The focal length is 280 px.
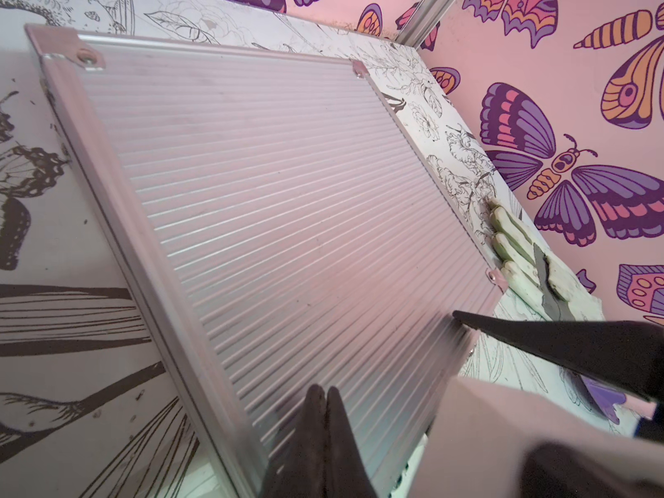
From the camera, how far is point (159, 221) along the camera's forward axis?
9.2 centimetres

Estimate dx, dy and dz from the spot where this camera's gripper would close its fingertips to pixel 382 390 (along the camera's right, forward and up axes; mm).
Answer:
(22, 14, -3)

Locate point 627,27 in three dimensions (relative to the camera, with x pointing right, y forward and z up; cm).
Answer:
(40.4, 38.9, 28.4)

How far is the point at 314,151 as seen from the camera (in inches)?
5.73

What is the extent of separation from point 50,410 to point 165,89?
12.5 cm

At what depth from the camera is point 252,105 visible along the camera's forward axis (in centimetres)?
13.6

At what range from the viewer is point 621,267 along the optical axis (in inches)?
18.09

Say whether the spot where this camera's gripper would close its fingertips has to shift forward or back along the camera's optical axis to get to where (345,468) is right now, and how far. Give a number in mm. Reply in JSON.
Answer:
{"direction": "back", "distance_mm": 35}

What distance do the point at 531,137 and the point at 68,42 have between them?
0.602 metres

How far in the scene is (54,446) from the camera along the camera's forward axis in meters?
0.099

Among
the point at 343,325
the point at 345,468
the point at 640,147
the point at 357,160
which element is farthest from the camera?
the point at 640,147

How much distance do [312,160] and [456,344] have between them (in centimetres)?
11.6

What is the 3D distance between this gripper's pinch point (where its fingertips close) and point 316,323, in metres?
0.025

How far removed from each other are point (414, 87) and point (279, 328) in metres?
0.438

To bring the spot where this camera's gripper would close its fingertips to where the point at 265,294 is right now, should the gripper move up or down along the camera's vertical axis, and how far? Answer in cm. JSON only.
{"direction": "up", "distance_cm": 3.4}

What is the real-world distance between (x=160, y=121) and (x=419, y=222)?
141 millimetres

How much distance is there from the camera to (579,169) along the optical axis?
45.8cm

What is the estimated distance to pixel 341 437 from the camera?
2.74 inches

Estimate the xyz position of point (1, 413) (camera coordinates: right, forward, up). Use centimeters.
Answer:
(-11.6, 9.5, -5.4)

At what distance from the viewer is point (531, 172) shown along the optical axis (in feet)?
1.651

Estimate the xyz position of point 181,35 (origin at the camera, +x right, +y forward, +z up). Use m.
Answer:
(-0.117, 0.210, 0.155)

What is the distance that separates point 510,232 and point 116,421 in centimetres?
41.7

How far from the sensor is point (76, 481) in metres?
0.099

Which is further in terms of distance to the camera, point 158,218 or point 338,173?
point 338,173

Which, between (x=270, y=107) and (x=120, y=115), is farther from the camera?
(x=270, y=107)

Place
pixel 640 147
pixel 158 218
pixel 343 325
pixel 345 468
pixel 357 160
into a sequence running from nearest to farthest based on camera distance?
1. pixel 345 468
2. pixel 158 218
3. pixel 343 325
4. pixel 357 160
5. pixel 640 147

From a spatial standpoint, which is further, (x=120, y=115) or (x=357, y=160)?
(x=357, y=160)
